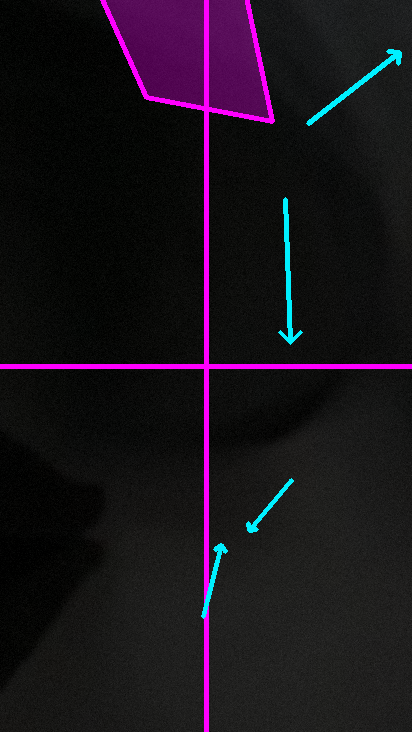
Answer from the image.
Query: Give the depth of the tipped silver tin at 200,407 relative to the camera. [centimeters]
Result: 12.3 centimeters
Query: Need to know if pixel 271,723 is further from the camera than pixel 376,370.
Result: no
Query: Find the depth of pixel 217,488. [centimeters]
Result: 11.5 centimeters
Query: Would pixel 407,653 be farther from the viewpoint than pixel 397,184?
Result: no
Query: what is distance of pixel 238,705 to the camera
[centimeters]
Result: 9.9 centimeters
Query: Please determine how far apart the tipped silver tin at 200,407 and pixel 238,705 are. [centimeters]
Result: 5.5 centimeters
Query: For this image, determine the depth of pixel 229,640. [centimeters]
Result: 10.4 centimeters
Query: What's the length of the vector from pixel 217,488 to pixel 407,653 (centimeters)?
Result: 4.4 centimeters
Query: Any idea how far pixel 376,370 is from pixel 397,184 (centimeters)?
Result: 4.9 centimeters
